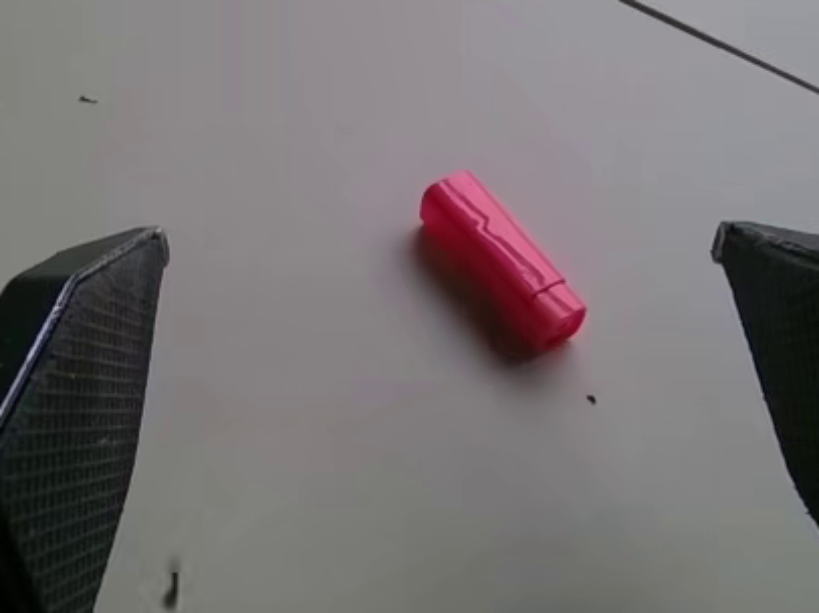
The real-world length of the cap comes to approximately 0.04 m.
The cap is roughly 0.01 m across.
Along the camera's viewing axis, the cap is 0.13 m out.
